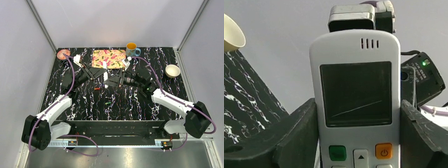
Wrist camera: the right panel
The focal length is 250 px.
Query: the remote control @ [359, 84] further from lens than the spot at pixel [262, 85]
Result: No.
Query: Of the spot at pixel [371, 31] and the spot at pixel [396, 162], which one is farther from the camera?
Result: The spot at pixel [396, 162].
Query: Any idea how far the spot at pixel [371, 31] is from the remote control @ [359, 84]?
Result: 2.8 cm.
